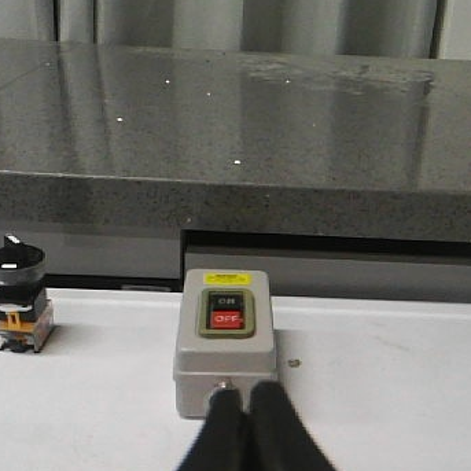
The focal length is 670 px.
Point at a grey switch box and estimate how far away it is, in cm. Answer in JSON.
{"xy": [227, 331], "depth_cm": 39.1}
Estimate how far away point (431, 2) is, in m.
1.063
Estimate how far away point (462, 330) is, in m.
0.508
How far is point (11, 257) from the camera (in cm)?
43.0
